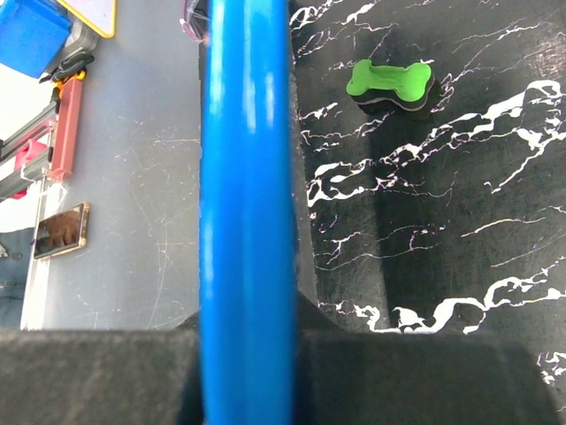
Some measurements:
How much distance separates the camera from the green bone-shaped eraser seen at <390, 86>? Measure in m. Round it. 0.34 m
How far is pixel <503, 89> from me, looking through this camera? Measure in m. Round it. 0.31 m
Which is closest to the camera between pixel <114, 45> and pixel <7, 192>? pixel <114, 45>
For this photo, is pixel <307, 194> or pixel <562, 233> closer to the camera? pixel <562, 233>
Say the depth of pixel <133, 37>. Measure in m. Round it. 0.68 m
Can you tell how far pixel <537, 186> is from the camera? Measure in m. Round it. 0.28 m
How far would I have to move to get from pixel <307, 194> to the green bone-shaped eraser seen at <390, 86> in a straight line? Measure in m. Round it. 0.12 m
